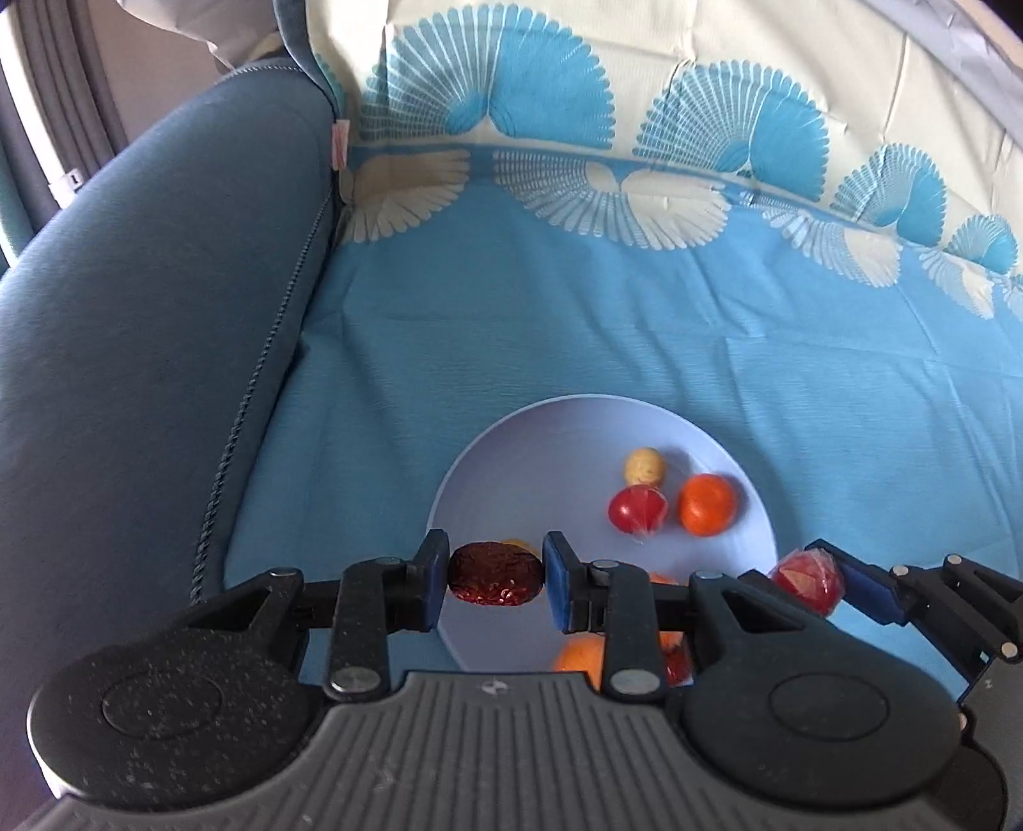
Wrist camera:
Measured from the camera, the closer of the dark red wrinkled date and the tan round fruit at 646,467 is the dark red wrinkled date.
To grasp the red wrapped fruit at 638,510, the gripper must open about 3 centimetres.
Between the pale lilac plate at 512,461 and the dark red wrinkled date at 496,574, the distance is 14 centimetres.
The pale lilac plate appears at a camera distance of 27 centimetres.
The distance between the lens and the red wrapped fruit at 638,510 is 25 centimetres.
